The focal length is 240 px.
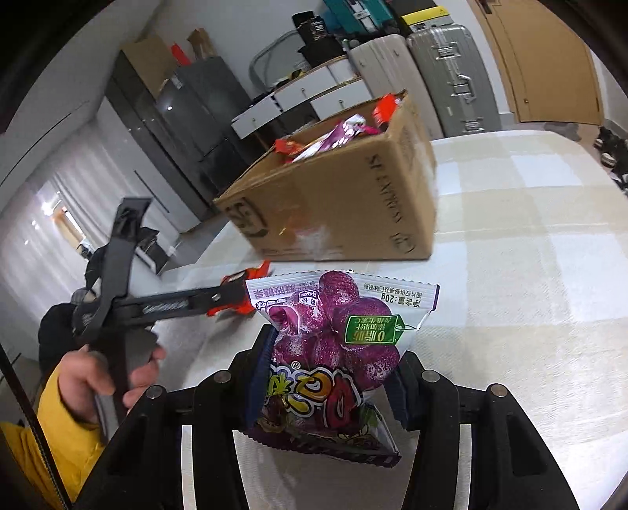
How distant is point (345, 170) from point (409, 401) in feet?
0.536

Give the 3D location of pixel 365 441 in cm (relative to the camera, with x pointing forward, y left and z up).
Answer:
(8.7, -1.9, -7.6)

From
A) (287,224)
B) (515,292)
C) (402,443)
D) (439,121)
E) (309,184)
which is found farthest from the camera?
(439,121)

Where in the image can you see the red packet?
(386, 110)

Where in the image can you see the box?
[334, 204]

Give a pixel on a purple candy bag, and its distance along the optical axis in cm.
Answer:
[338, 337], 9.9 cm

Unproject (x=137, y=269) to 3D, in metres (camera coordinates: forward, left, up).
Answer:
(0.948, 0.937, 0.011)

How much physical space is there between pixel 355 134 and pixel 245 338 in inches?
10.28

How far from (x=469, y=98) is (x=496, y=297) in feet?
5.084

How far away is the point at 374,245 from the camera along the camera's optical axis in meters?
0.237

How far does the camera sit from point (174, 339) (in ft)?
1.215

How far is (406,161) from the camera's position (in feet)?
0.534

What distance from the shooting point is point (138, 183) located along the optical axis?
3014 millimetres

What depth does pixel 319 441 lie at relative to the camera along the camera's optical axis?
0.090 m

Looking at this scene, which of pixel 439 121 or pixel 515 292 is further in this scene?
pixel 439 121

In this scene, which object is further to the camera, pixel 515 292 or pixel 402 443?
pixel 515 292

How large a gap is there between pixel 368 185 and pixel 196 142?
2.849m

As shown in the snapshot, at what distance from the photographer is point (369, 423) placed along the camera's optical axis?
90 millimetres

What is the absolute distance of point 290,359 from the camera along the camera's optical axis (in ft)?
0.328

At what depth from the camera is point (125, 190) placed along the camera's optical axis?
2.849m
